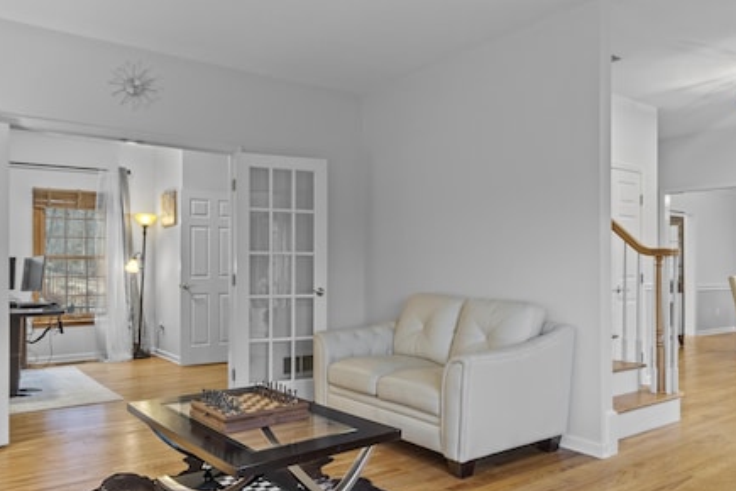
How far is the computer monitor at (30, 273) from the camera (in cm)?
601.2
